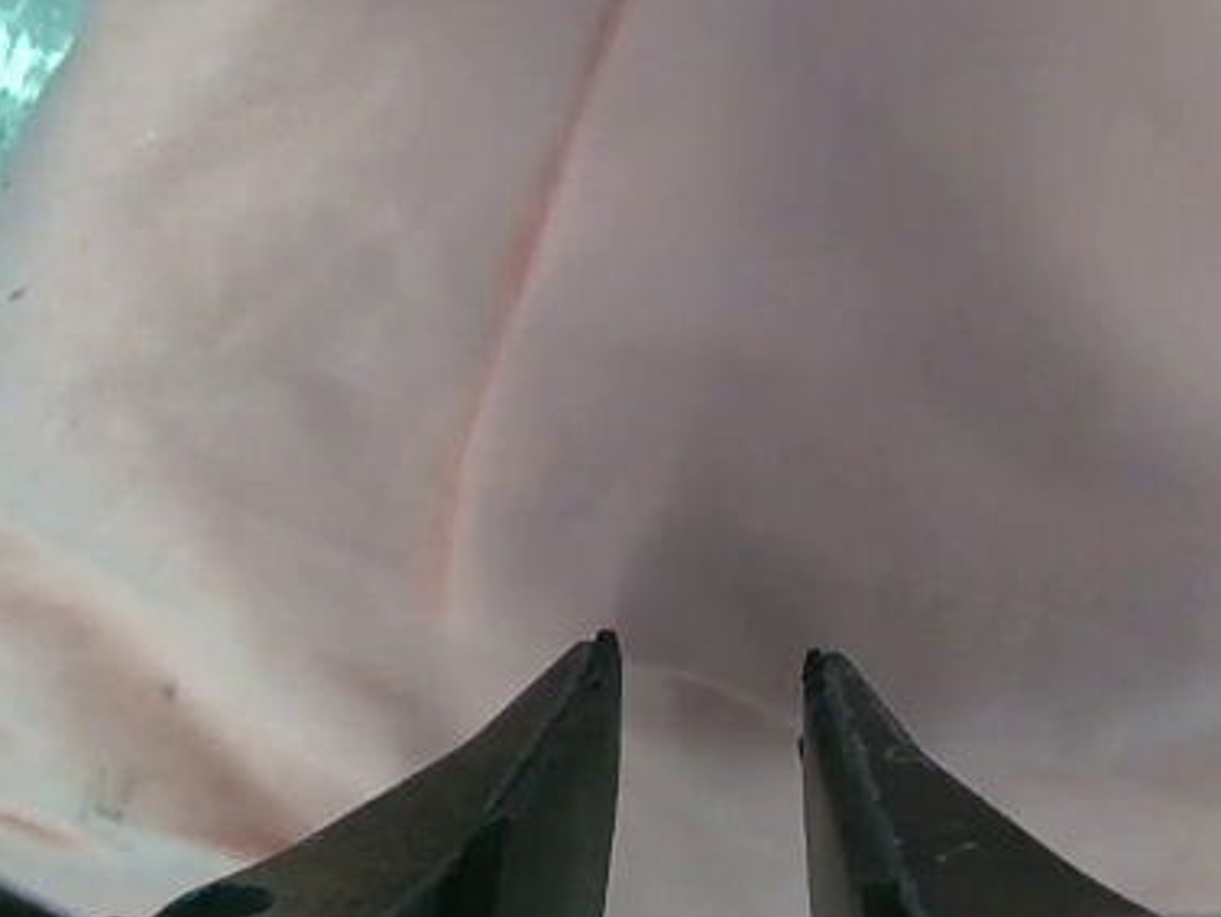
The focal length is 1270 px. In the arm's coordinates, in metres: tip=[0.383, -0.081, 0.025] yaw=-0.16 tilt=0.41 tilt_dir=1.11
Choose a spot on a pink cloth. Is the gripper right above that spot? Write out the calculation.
Pink cloth: at (1122, 238)
Where the gripper would land: (700, 615)
Offset right in the picture ≈ 0.048 m
Offset up in the picture ≈ 0.047 m
Picture right, in the arm's axes = (cos(yaw), sin(yaw)) = (cos(-0.16), sin(-0.16)) = (0.987, -0.159)
Picture up, in the arm's axes = (-sin(yaw), cos(yaw)) = (0.159, 0.987)
Move = offset right * picture right + offset up * picture up = 0.048 * (0.987, -0.159) + 0.047 * (0.159, 0.987) = (0.055, 0.039) m
Target = tip + move = (0.383, -0.081) + (0.055, 0.039) = (0.438, -0.042) m
Distance to move = sqrt(0.055^2 + 0.039^2) = 0.067 m
Lined up (within 0.02 m)? 0.067 >= 0.02, so no
